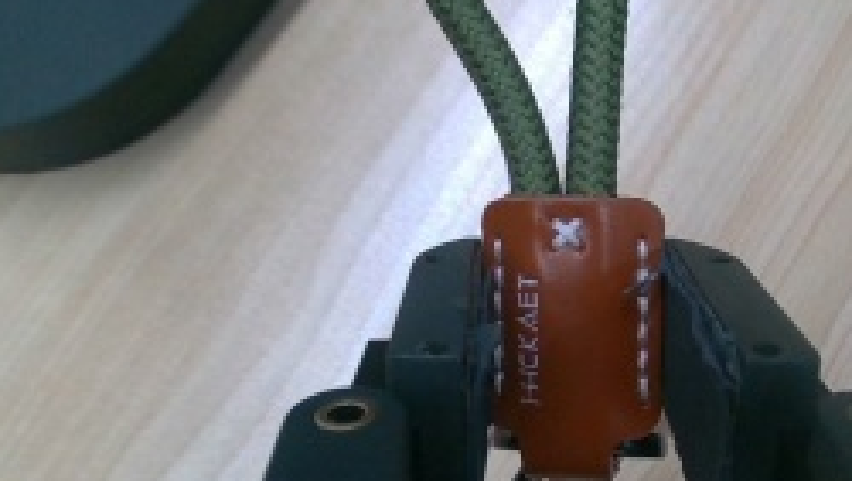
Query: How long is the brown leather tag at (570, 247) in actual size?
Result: 3.6 cm
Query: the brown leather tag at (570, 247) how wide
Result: 2.1 cm
